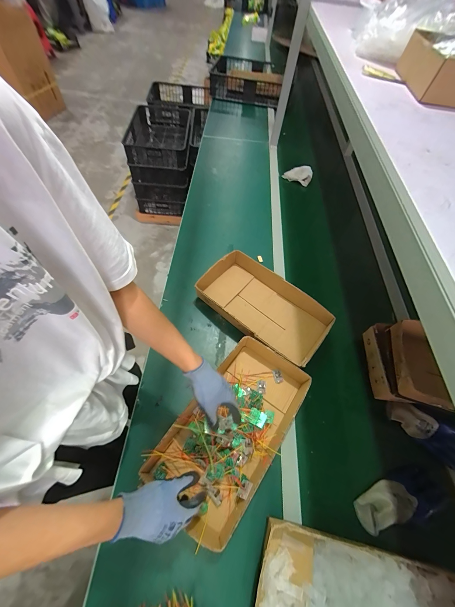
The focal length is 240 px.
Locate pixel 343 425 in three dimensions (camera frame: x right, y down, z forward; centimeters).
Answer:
(32.6, 34.3, 67.1)

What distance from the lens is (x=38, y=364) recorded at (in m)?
0.316

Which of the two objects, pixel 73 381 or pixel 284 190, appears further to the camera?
pixel 284 190

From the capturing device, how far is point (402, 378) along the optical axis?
2.006ft

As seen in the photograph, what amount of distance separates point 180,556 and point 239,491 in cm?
18.9

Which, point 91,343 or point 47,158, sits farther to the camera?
point 91,343

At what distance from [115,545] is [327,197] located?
1.869 meters

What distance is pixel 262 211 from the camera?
3.653ft

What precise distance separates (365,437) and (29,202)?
84.2cm

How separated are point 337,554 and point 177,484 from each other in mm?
389

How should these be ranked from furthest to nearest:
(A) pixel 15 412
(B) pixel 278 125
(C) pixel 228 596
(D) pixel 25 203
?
(B) pixel 278 125, (C) pixel 228 596, (A) pixel 15 412, (D) pixel 25 203

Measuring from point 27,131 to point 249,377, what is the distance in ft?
2.133

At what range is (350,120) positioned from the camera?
19.68 inches

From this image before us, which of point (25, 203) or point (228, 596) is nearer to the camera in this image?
point (25, 203)

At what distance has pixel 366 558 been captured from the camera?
1.644 ft

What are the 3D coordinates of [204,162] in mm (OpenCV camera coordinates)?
(-122, -755, 1281)

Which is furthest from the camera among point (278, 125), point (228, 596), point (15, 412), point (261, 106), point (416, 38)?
point (261, 106)

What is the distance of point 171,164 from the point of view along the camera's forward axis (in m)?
1.599

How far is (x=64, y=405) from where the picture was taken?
368 mm

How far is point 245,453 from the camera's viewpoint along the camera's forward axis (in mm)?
570

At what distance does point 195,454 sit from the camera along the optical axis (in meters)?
0.569

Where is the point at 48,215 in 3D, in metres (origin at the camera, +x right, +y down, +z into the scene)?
(-0.180, -0.088, 0.239)

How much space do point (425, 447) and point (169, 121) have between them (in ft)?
7.855
